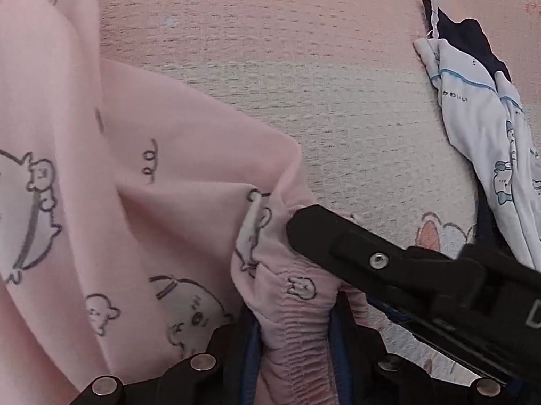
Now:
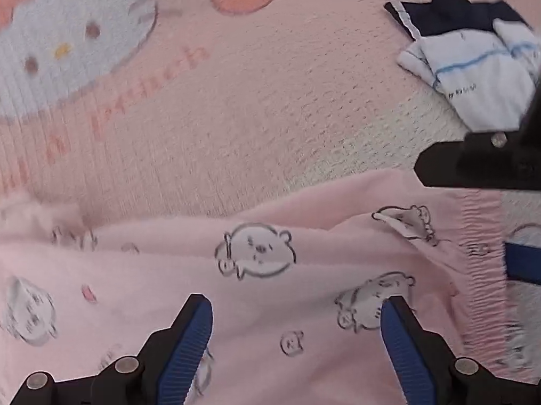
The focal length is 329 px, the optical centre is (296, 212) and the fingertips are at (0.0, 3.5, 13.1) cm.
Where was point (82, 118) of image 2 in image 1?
out of view
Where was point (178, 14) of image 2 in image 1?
out of view
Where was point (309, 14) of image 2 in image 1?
out of view
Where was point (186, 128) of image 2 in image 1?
out of view
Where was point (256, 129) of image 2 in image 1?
[279, 3]
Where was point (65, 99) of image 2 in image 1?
out of view
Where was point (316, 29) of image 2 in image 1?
out of view
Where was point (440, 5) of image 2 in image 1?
[466, 31]
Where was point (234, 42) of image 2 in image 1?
out of view
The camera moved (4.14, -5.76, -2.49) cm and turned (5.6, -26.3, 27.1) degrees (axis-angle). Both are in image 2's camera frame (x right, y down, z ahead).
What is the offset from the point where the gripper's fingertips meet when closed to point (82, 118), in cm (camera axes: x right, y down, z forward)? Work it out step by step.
Match in image 1: out of view, so can't triangulate
Depth ≈ 20.7 cm
Right of the camera ≈ -16.5 cm
Down from the camera ≈ -7.2 cm
From the fingertips = (right, down, depth) - fingertips = (-16.5, -7.2, 20.7) - (0.0, 3.5, 13.1) = (-16.5, -10.7, 7.6) cm
Is that point where the fingertips would close? no
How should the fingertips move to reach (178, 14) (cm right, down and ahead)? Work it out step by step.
Match in image 1: out of view, so can't triangulate
Depth ≈ 22.1 cm
Right of the camera ≈ -9.6 cm
Down from the camera ≈ -16.2 cm
From the fingertips = (right, down, depth) - fingertips = (-9.6, -16.2, 22.1) - (0.0, 3.5, 13.1) = (-9.6, -19.7, 9.0) cm
Is that point where the fingertips would close? no
